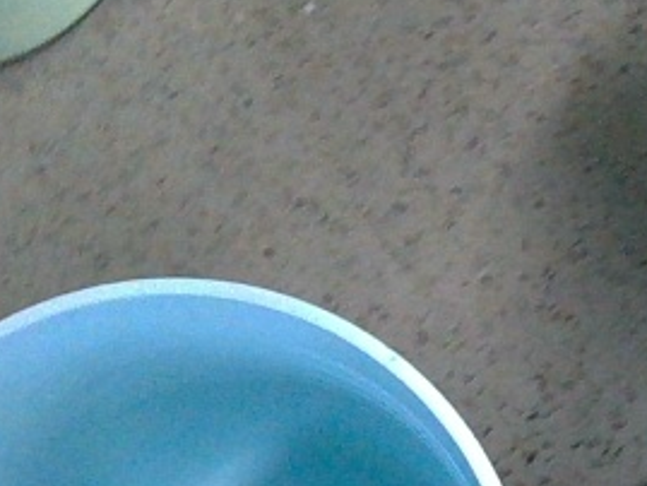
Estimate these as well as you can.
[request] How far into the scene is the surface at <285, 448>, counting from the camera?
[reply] 15.4 cm from the camera.
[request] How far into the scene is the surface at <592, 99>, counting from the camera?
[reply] 22.7 cm from the camera.
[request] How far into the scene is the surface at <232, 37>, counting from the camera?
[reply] 25.9 cm from the camera.
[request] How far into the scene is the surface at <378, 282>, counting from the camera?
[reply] 22.5 cm from the camera.
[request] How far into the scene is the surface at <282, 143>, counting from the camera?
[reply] 24.5 cm from the camera.
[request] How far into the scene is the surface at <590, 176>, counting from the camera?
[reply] 22.1 cm from the camera.
